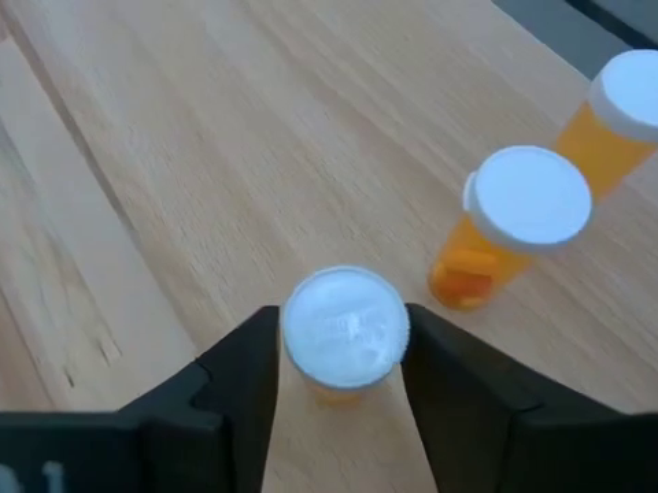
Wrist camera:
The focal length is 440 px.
Question: If someone at the camera is told to take the leftmost of the two, which do they pick, the orange medicine bottle located at (527, 189) or the white cap located at (651, 93)?
Answer: the orange medicine bottle

Question: Gripper's trailing side when heading for the white cap located at (651, 93), camera view: right or left?
Answer: left

Question: Treating the image as a 2D array with row 0 at the bottom, is the white cap located at (651, 93) in a higher-numbered row than the orange medicine bottle located at (527, 189)?
Answer: yes

Question: Suppose a haze effect is added that grows stronger toward the bottom of the picture; which of the white cap located at (651, 93) or the orange medicine bottle located at (527, 189) looks hazier?
Answer: the orange medicine bottle

